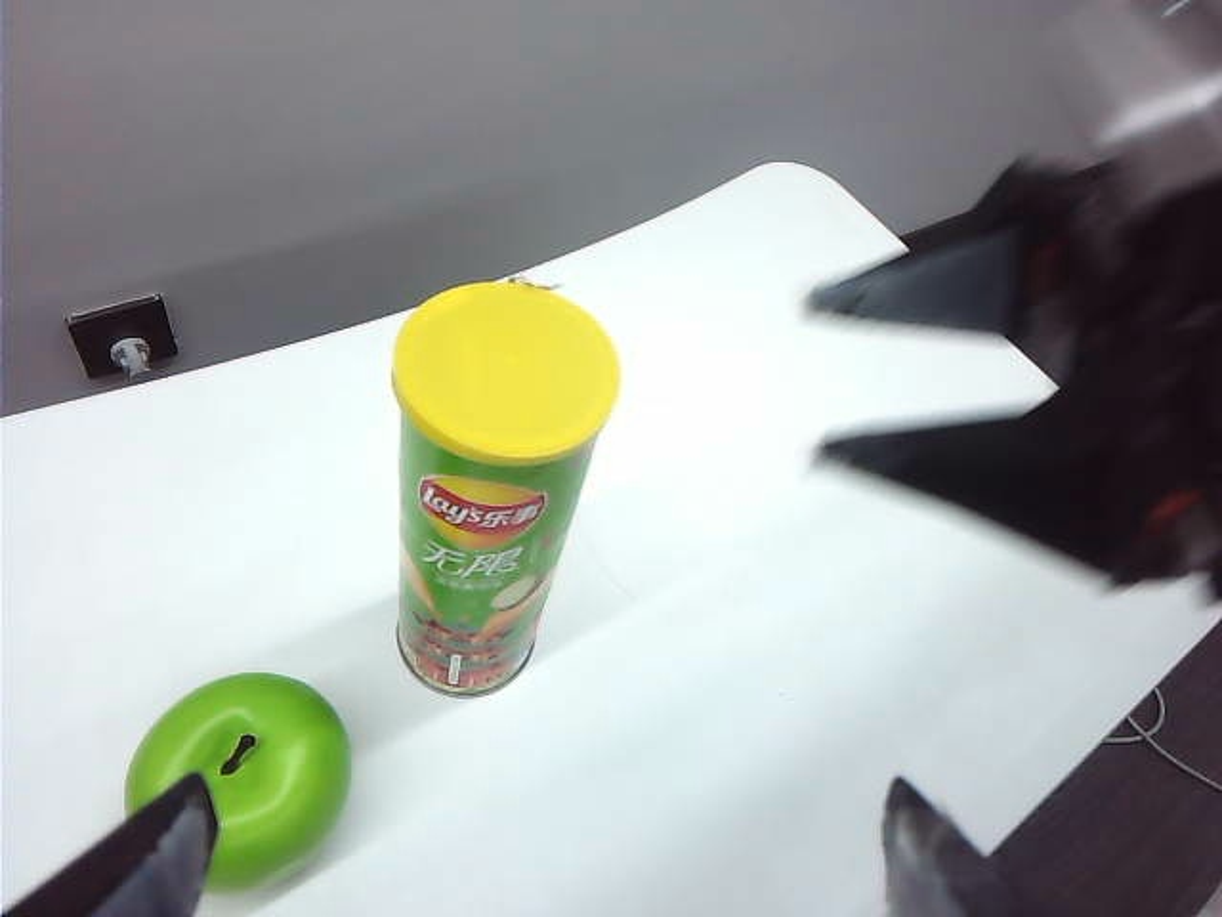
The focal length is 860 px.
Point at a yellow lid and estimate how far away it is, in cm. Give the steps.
Position in the image: (506, 371)
Endpoints: (394, 373), (617, 373)
Apparent size = 617 - 394 = 223 px
Actual size ~ 6.9 cm
Distance = focal length * actual size / apparent size = 860 * 6.9 / 223 = 26.6 cm
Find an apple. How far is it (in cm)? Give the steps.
Position in the image: (260, 734)
Endpoints: (172, 706), (321, 841)
Apparent size = sqrt((321 - 172)**2 + (841 - 706)**2) = 201 px
Actual size ~ 7.6 cm
Distance = focal length * actual size / apparent size = 860 * 7.6 / 201 = 32.5 cm
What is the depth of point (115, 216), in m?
0.76
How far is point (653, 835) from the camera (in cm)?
39.7
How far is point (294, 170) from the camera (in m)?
0.83
